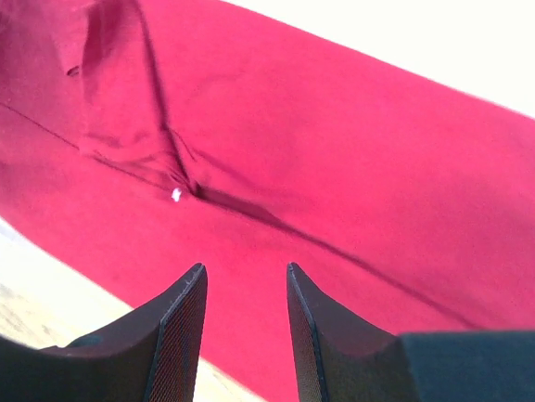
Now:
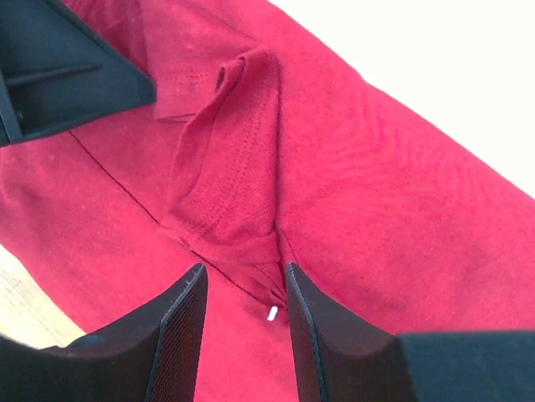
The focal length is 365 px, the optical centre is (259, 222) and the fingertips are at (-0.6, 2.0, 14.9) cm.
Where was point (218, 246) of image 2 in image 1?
[123, 150]
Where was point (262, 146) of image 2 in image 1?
[140, 66]
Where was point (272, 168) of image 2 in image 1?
[150, 80]
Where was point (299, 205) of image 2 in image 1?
[181, 106]
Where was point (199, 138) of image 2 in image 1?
[97, 77]
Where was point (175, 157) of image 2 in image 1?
[83, 96]
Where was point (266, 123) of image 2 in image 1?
[138, 47]
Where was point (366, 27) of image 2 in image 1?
out of view
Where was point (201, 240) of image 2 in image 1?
[109, 148]
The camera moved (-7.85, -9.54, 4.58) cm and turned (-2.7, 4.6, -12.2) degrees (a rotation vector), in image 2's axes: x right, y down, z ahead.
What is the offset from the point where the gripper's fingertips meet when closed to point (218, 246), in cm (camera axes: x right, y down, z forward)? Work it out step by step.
In image 1: (123, 150)
Lens distortion: small
Without the rotation = (123, 150) rotated by (2.7, -4.6, 12.2) degrees = (108, 98)
Parallax in y = 98 - 246 = -148 px
Pixels from centre = 98 - 222 = -124 px
Depth = (focal length · move down - pixels from centre · move ahead) / parallax = (365 · (-9.54) - (-124) · 4.58) / (-148) = (-3482.1 - (-567.92)) / (-148) = -2914.18 / (-148) = 19.7 cm
Right of the camera = (x - centre x) · depth / focal length = (218 - 259) · 19.7 / 365 = -2.2 cm
Down from the camera = (y - centre y) · depth / focal length = (246 - 222) · 19.7 / 365 = 1.3 cm
Offset = (right, down, depth) - fingertips = (-2.2, 1.3, 19.7) - (-0.6, 2.0, 14.9) = (-1.6, -0.7, 4.8) cm
Between the fingers? no
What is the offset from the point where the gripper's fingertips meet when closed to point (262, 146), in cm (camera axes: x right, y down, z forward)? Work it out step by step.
In image 1: (140, 66)
Lens distortion: small
Without the rotation = (140, 66) rotated by (2.7, -4.6, 12.2) degrees = (143, 15)
Parallax in y = 15 - 146 = -131 px
Pixels from centre = 15 - 222 = -207 px
Depth = (focal length · move down - pixels from centre · move ahead) / parallax = (365 · (-9.54) - (-207) · 4.58) / (-131) = (-3482.1 - (-948.06)) / (-131) = -2534.04 / (-131) = 19.3 cm
Right of the camera = (x - centre x) · depth / focal length = (262 - 259) · 19.3 / 365 = 0.2 cm
Down from the camera = (y - centre y) · depth / focal length = (146 - 222) · 19.3 / 365 = -4.0 cm
Offset = (right, down, depth) - fingertips = (0.2, -4.0, 19.3) - (-0.6, 2.0, 14.9) = (0.8, -6.0, 4.4) cm
Between the fingers? no
